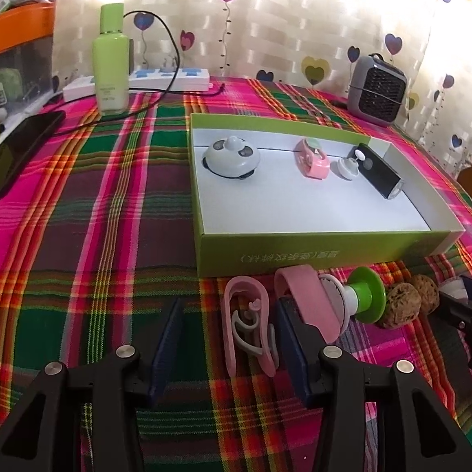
In this photo, which edge of the green bottle @ x=110, y=60 faces toward the round grey gadget @ x=230, y=158: right or left?
Right.

If this photo were converted to a disparity image with closer points shown lighter, which would be darker, the pink gadget @ x=312, y=158 or the pink clip @ x=248, y=325?
The pink gadget.

Numbering the items starting from the image's right edge, which gets number 1, the green bottle @ x=110, y=60 or the green-and-white spool @ x=362, y=295?
The green-and-white spool.

If crop_x is updated from the round grey gadget @ x=230, y=158's center x to the pink gadget @ x=312, y=158's center x, does the crop move toward the right or left?
Right.

For a time-of-flight sensor at the lens, would the pink gadget @ x=312, y=158 or the green-and-white spool @ x=362, y=295 return its echo later? Answer the pink gadget @ x=312, y=158 or the green-and-white spool @ x=362, y=295.
The pink gadget.

If this image were a map with north pointing up, which of the pink clip @ x=248, y=325 or the pink gadget @ x=312, y=158 would lie further north?
The pink gadget.

